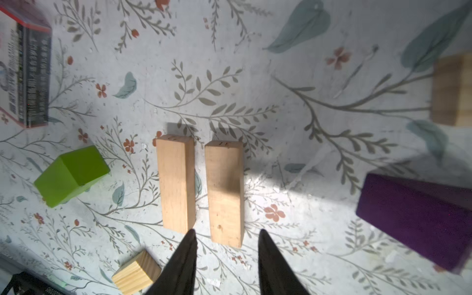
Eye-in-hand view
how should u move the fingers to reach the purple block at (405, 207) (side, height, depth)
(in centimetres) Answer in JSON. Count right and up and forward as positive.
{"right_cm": 9.4, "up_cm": 2.1, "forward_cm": 0.0}
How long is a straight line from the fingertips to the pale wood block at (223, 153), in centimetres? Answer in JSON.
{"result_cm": 4.7}
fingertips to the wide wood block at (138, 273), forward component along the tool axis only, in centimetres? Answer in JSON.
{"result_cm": 3.7}
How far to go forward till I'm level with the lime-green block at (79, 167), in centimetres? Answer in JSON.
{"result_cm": 6.2}
